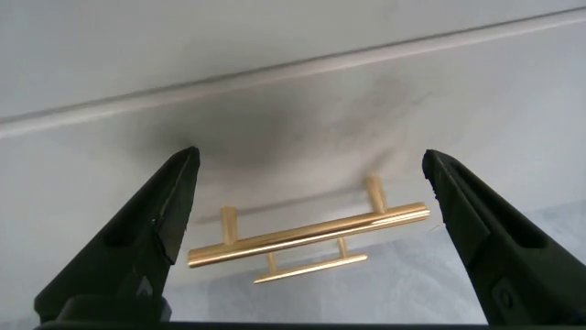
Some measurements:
The depth of point (110, 256) is 71 millimetres.
Point (447, 300) sits deeper in the scene than point (127, 148), by 401 millimetres.
The scene depth at point (367, 60) is 115 millimetres.
From point (232, 131) to point (447, 300) it is 567 millimetres.
The distance between the camera and point (167, 126) comes out to 122 millimetres.
distance from point (167, 126) to point (297, 117) is roughly 55 millimetres
